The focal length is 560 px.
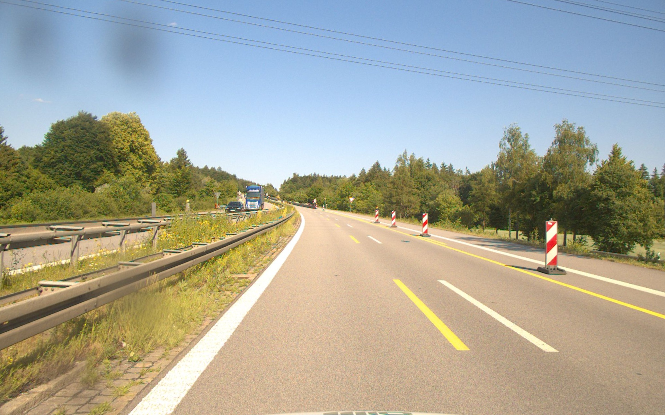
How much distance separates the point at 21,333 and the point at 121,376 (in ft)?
3.69

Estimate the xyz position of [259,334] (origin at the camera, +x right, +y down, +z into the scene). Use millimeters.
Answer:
(-959, 1532, 6875)

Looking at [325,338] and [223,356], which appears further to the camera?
[325,338]

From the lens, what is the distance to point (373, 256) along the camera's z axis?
17773 mm

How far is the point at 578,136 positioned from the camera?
68667mm

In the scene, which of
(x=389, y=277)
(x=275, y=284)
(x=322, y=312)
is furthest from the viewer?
(x=389, y=277)

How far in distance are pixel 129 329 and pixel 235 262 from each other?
23.2ft

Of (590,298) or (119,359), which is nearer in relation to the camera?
(119,359)

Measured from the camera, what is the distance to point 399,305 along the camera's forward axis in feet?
29.3

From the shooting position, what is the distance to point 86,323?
18.8ft

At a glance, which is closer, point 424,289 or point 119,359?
point 119,359

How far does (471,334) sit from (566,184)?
6515 cm

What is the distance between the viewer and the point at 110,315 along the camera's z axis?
610 centimetres

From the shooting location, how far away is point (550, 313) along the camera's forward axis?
826cm

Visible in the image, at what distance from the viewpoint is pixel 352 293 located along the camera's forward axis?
10.2 meters

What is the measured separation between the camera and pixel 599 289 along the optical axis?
10.7 m

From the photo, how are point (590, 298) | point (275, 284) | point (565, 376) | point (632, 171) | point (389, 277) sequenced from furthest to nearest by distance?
point (632, 171) > point (389, 277) > point (275, 284) > point (590, 298) > point (565, 376)

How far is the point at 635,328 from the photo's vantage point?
7333 mm

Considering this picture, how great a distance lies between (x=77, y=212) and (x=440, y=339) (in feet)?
121

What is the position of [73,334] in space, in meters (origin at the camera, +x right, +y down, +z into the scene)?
(-2.53, 1.19, 5.36)

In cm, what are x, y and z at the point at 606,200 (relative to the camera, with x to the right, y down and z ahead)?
(2772, -41, 5781)

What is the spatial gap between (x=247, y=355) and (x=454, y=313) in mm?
3550

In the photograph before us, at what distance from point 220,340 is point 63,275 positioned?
2815 millimetres
